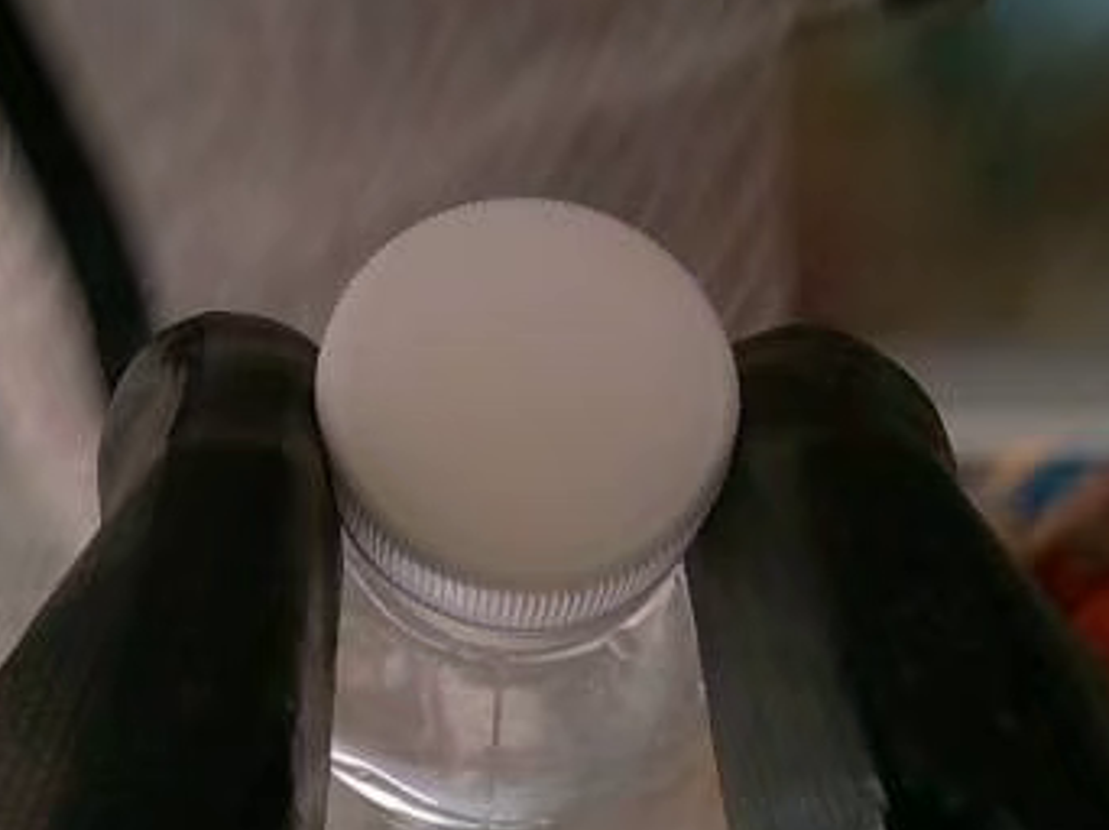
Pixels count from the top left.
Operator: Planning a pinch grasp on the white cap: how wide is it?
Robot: Approximately 2.7 cm.
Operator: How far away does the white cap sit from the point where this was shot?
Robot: Approximately 8.7 cm.
